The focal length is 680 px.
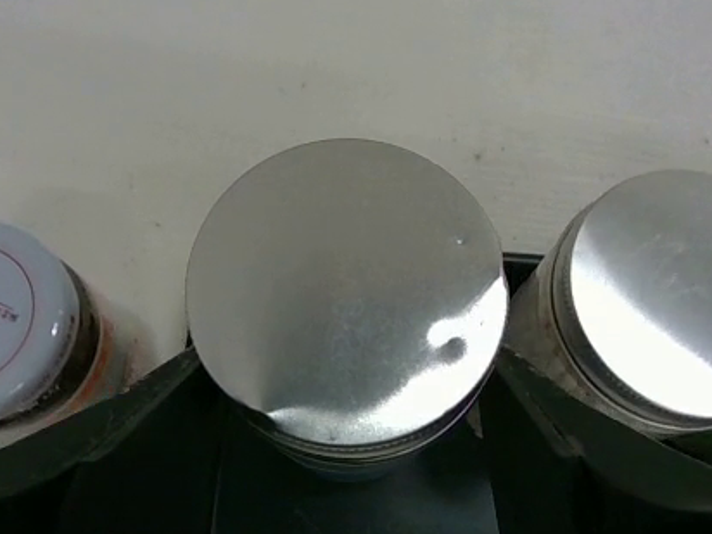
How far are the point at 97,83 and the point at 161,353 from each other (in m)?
0.140

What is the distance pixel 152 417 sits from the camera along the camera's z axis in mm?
104

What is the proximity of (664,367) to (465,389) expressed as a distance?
2.07 inches

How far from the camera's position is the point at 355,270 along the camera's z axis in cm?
12.0

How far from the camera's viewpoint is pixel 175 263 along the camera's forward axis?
0.991 feet

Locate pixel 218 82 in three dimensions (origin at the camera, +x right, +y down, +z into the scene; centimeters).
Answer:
(-6.7, -9.0, 33.4)

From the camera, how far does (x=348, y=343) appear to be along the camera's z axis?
0.116m

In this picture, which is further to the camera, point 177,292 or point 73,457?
point 177,292

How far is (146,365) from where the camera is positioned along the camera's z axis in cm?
28.7

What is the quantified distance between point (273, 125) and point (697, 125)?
0.686 ft

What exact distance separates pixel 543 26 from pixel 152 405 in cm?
31.1

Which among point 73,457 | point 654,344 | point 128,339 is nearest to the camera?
point 73,457

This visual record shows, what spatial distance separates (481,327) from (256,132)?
0.231 metres

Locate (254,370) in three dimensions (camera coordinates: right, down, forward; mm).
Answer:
(-17, 18, 115)

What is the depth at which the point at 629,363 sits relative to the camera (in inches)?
5.49

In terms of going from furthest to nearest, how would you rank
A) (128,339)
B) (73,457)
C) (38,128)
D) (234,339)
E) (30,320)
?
(38,128), (128,339), (30,320), (234,339), (73,457)

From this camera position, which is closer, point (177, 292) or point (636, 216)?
point (636, 216)

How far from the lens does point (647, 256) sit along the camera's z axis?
147mm

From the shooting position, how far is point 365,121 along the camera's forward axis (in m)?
0.328

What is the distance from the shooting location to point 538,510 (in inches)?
3.76

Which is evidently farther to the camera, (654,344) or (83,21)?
(83,21)

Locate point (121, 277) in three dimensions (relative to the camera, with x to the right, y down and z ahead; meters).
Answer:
(-0.103, 0.005, 0.300)

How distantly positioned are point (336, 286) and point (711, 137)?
0.284 m
